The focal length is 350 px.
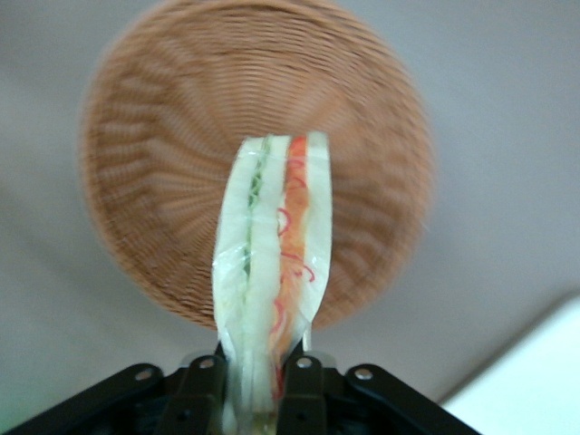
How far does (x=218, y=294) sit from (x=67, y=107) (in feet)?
1.049

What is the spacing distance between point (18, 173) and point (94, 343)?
0.215m

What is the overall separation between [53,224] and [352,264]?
327 millimetres

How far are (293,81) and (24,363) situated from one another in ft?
1.594

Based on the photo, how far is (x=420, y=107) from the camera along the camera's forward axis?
0.840 ft

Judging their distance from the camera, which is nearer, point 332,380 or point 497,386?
point 332,380

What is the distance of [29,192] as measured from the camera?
37.7 cm

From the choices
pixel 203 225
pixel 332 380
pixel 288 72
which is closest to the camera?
pixel 332 380

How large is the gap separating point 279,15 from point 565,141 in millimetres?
260

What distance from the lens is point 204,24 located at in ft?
0.883

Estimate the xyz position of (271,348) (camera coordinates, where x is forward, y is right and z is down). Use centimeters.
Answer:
(12.3, -0.7, 4.4)

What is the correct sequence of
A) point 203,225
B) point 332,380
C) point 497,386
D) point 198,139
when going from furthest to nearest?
point 497,386
point 203,225
point 198,139
point 332,380

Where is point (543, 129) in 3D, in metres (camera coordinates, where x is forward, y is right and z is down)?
(0.299, 0.215, -0.080)

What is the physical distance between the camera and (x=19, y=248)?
400 millimetres

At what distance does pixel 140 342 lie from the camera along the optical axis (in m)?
0.420

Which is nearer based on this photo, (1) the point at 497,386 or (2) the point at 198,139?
(2) the point at 198,139

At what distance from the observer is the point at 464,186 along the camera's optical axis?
0.321 m

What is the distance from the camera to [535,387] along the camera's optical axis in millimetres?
371

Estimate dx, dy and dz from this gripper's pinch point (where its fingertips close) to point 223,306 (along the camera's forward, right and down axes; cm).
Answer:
(-3.4, -1.3, -2.1)

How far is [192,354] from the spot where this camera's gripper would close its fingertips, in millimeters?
288

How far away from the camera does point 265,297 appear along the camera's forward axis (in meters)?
0.128

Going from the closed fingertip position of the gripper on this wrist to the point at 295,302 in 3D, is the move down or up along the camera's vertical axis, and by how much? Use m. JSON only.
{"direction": "up", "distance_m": 0.023}

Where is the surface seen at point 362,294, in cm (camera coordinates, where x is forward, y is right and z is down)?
(30.8, 6.2, 6.3)

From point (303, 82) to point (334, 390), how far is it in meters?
0.258

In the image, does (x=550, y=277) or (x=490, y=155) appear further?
(x=550, y=277)

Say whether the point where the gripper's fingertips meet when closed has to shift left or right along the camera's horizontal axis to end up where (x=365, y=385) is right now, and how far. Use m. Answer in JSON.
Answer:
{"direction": "right", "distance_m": 0.034}

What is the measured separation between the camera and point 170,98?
1.037ft
